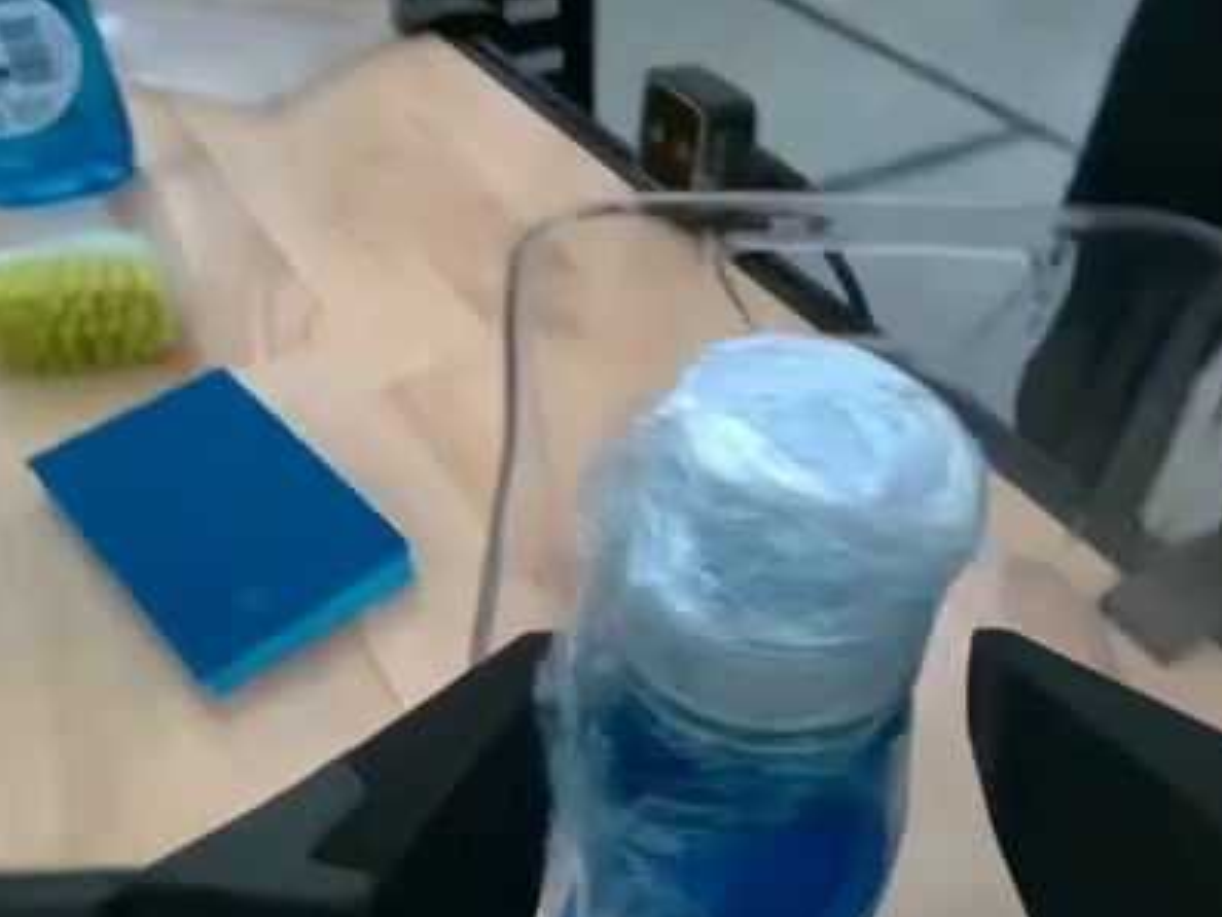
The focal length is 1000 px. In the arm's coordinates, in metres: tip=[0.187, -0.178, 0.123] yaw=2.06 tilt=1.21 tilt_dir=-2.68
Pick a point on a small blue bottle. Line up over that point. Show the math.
Small blue bottle: at (766, 656)
Spot straight below the gripper: (776, 684)
Gap right in the image ≈ -0.004 m
Gap up in the image ≈ -0.012 m, ignoring height (the point only appears above the landing spot because of the viewpoint)
Image right, in the arm's axes = (cos(yaw), sin(yaw)) = (cos(2.06), sin(2.06)) = (-0.470, 0.883)
Image up, in the arm's axes = (-sin(yaw), cos(yaw)) = (-0.883, -0.470)
Move = gap right × image right + gap up × image up = -0.004 × (-0.470, 0.883) + (-0.012) × (-0.883, -0.470) = (0.012, 0.002) m
Target = tip + move = (0.187, -0.178) + (0.012, 0.002) = (0.199, -0.176) m
Distance to move = √(0.012² + 0.002²) = 0.012 m
Lined up already (within 0.02 m)? 0.012 < 0.02, so yes
